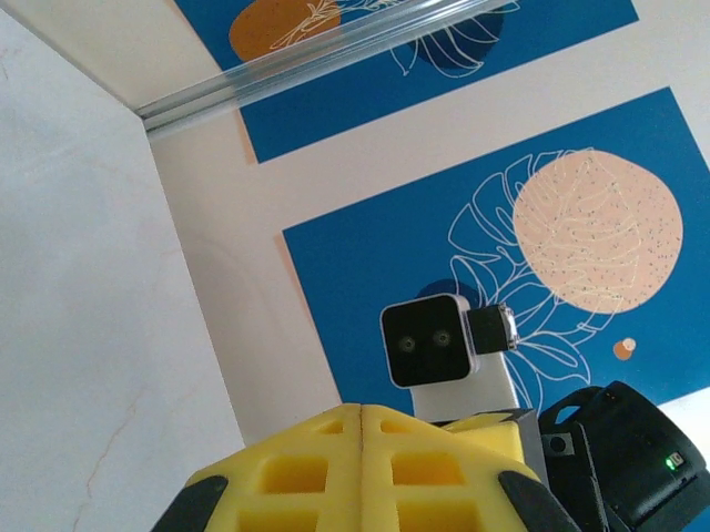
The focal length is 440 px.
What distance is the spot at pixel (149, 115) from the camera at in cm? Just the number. 65
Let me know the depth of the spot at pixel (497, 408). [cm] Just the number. 20
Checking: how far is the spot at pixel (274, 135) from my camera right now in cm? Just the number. 67
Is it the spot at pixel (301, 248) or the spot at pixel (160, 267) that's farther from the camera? spot at pixel (301, 248)
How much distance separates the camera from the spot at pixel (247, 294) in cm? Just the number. 64
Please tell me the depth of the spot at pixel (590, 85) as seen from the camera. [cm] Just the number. 65
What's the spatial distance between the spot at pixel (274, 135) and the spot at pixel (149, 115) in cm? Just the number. 19
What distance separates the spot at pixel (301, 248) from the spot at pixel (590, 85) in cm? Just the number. 50
